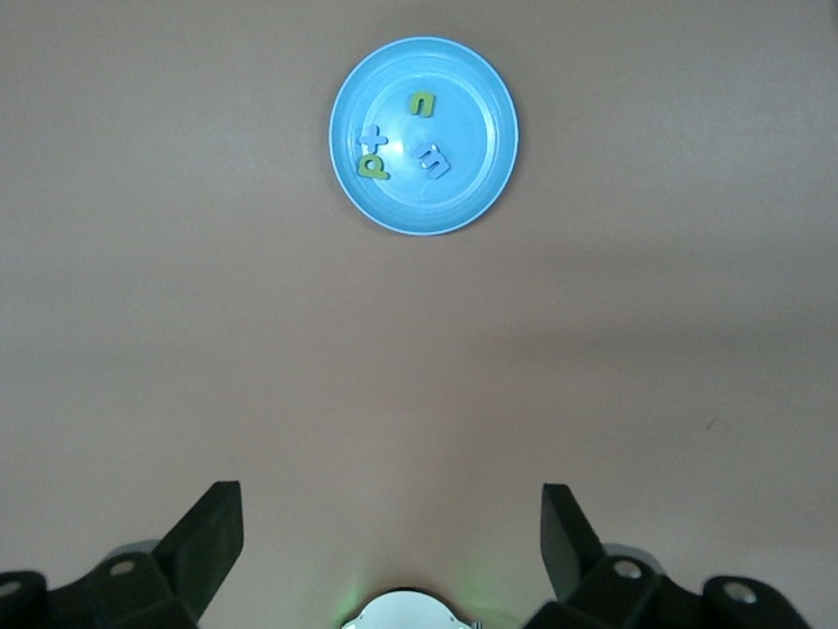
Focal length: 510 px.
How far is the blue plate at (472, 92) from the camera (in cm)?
51.5
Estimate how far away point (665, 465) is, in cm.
63.1
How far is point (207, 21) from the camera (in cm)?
53.9
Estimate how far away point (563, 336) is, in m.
0.60
